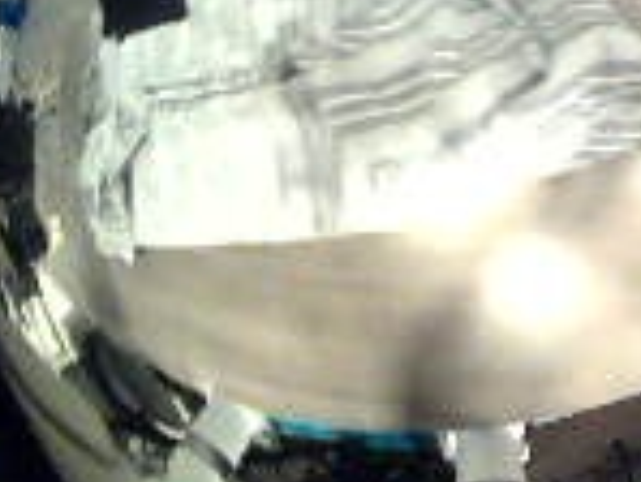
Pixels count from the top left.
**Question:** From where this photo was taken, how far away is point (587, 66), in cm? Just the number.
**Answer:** 11.1

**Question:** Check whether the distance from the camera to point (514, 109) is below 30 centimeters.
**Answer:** yes

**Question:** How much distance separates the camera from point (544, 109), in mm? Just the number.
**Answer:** 138

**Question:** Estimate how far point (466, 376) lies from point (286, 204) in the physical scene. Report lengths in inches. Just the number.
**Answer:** 9.8

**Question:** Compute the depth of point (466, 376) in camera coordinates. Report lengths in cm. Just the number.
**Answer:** 33.6

